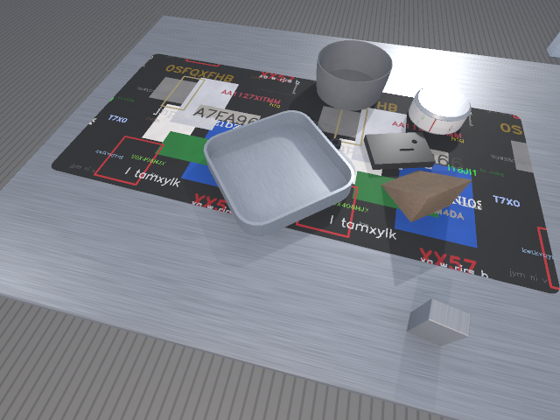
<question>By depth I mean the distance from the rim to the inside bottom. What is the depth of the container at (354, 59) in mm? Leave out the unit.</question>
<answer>51</answer>
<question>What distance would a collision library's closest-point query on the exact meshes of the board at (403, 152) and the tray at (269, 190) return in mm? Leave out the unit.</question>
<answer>42</answer>
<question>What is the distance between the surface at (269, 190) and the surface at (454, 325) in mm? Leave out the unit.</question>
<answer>257</answer>
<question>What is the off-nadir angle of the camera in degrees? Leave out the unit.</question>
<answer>33</answer>
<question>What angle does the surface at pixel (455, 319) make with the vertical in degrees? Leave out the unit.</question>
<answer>90</answer>
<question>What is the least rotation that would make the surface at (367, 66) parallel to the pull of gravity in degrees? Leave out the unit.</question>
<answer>6</answer>
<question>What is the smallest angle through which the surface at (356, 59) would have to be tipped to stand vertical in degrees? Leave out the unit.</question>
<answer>5</answer>
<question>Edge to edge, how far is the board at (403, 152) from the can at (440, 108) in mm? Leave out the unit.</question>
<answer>15</answer>
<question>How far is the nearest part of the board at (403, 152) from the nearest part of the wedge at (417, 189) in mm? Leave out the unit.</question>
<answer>5</answer>
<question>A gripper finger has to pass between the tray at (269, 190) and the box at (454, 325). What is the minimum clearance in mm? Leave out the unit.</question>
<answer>157</answer>
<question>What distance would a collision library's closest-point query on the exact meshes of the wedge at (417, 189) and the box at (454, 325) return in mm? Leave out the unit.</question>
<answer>117</answer>
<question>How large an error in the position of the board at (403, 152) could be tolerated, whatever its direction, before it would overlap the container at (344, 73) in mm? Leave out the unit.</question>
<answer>68</answer>
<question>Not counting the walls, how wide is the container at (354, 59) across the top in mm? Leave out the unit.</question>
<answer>118</answer>
